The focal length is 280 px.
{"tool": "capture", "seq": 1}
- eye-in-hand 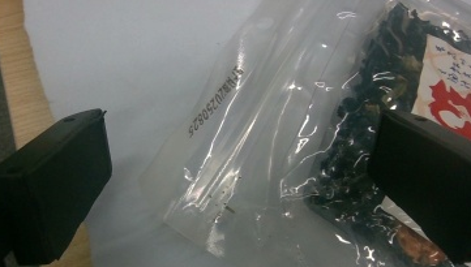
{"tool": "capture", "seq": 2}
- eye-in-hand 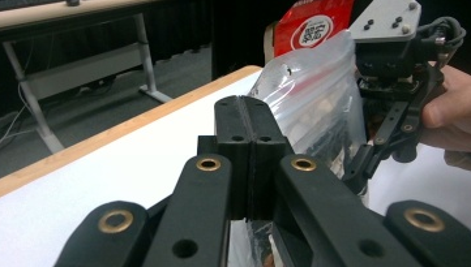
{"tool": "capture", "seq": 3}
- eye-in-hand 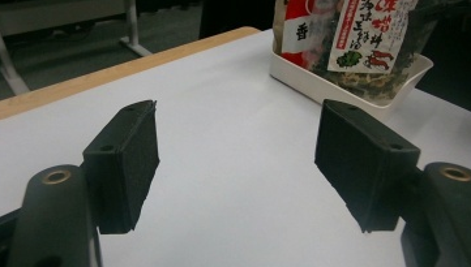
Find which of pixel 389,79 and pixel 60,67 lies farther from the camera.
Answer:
pixel 60,67
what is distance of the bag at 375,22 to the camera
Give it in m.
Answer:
0.419
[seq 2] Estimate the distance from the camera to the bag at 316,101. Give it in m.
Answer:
0.169
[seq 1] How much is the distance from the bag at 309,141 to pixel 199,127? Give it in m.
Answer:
0.042
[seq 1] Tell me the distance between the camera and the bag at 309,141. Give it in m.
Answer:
0.107
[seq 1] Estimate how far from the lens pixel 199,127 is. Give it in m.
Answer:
0.107
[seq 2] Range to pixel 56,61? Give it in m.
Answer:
1.798
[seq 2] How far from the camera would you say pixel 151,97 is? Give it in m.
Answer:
2.088
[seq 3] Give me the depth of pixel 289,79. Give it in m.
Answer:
0.516
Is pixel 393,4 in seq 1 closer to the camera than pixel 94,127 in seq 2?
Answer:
Yes.
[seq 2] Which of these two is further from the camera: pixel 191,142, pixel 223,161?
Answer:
pixel 191,142
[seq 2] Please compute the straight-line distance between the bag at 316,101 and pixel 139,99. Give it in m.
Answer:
2.056
